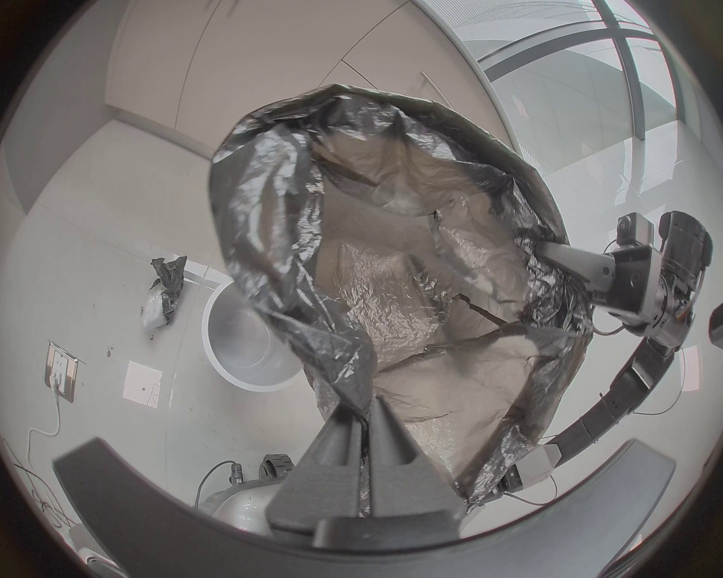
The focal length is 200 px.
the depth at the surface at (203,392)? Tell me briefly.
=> About 38.7 centimeters.
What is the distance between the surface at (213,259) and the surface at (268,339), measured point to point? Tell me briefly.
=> 30.1 centimeters or so.
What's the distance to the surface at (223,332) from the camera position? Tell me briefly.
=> Roughly 46.9 centimeters from the viewpoint.
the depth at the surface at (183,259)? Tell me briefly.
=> 36.4 centimeters, roughly.
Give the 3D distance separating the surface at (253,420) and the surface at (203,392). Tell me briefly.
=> roughly 15.9 centimeters
